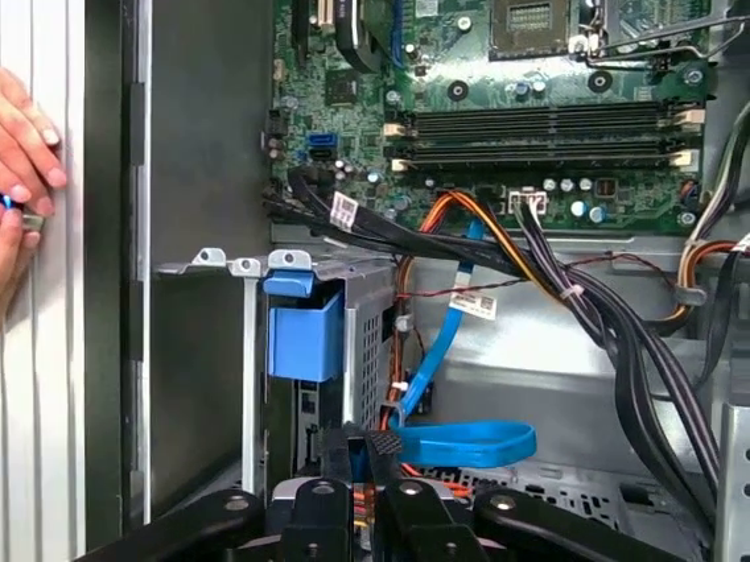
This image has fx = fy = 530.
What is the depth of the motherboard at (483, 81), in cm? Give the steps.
True size ≈ 24.7 cm
Endpoints: (273, 81), (712, 81)
Size in pixels = 712 − 273 = 439 px
Distance from the camera = focal length × true size ÷ size in pixels = 530 × 24.7 ÷ 439 = 29.8 cm
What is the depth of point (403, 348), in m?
0.270
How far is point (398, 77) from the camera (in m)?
0.321
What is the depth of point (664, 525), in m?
0.264
